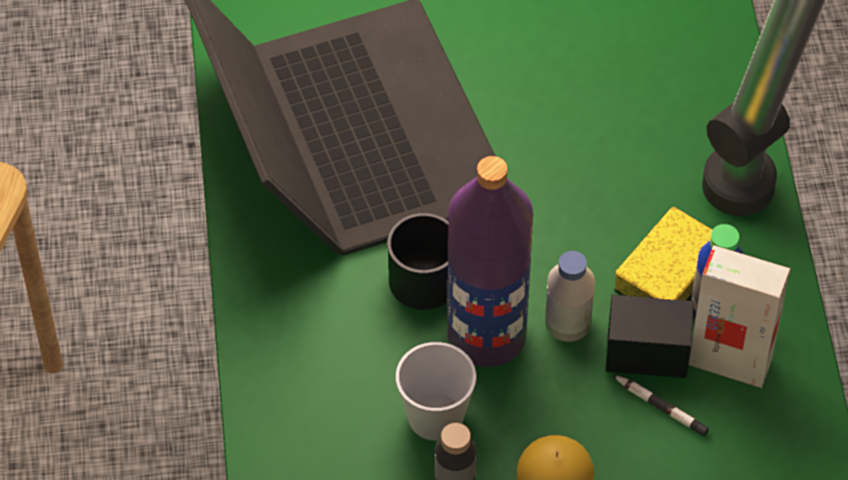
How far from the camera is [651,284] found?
290.5 centimetres

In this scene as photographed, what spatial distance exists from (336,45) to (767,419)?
2.284 feet

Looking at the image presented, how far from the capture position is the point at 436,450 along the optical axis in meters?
2.756

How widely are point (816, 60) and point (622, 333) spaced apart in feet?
4.785

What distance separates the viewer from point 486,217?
2683 millimetres

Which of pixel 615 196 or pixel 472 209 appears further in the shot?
pixel 615 196

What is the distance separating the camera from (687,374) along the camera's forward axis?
2885 mm

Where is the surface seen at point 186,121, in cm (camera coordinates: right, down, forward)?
(-37.1, -18.5, 411.5)

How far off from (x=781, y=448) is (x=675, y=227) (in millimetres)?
285

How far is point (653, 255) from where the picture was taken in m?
2.927

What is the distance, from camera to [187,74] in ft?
13.674

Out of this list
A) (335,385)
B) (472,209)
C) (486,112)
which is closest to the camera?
(472,209)

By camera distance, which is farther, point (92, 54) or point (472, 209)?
point (92, 54)

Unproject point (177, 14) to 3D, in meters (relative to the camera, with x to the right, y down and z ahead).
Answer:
(-0.397, -0.363, 4.237)

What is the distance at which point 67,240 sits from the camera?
13.085ft

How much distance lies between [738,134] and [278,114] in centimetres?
53.6

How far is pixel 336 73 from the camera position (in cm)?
310.5
